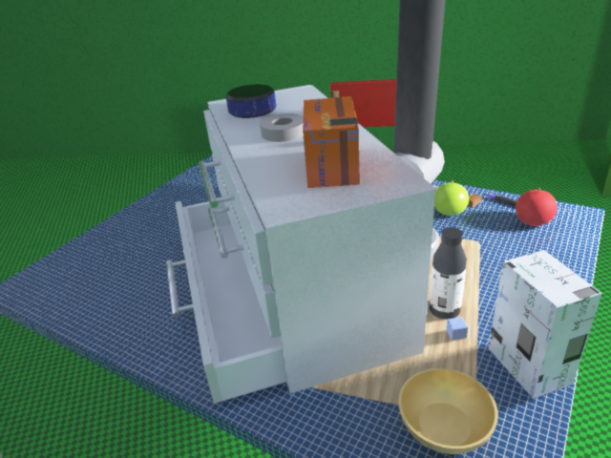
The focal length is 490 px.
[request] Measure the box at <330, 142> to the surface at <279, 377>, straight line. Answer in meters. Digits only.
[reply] 0.328
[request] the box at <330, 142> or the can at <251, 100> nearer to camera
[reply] box
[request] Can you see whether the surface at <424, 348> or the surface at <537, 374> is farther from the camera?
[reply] surface at <424, 348>
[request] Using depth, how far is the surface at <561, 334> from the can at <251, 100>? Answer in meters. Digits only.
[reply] 0.567
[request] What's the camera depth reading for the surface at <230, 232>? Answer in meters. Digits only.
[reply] 1.019
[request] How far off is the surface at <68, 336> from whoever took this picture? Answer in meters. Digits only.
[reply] 0.809
